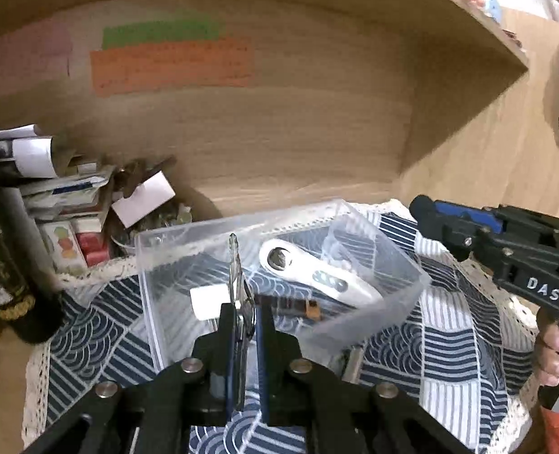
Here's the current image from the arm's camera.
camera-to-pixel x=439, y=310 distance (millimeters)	313
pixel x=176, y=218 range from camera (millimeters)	325
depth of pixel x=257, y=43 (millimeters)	304
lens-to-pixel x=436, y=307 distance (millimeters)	318
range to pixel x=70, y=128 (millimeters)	261
